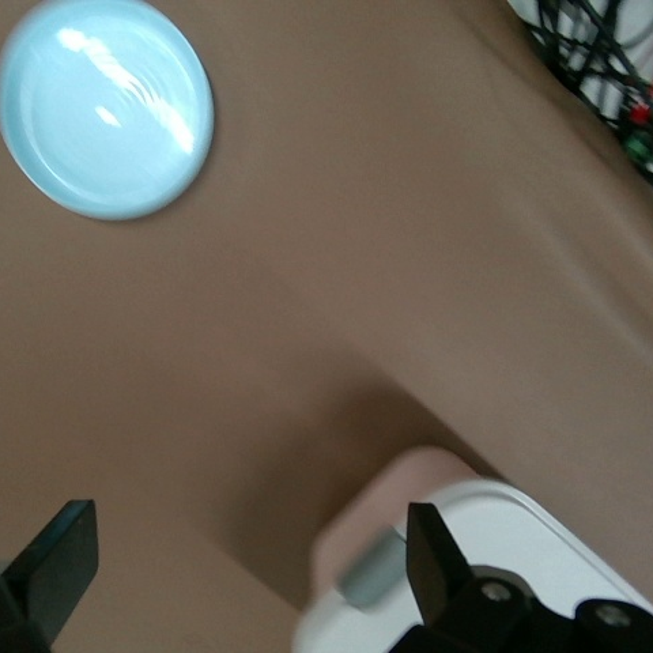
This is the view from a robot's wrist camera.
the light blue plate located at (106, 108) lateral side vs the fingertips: left
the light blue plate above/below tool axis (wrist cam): 23.6 cm up
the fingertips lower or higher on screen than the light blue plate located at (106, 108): lower
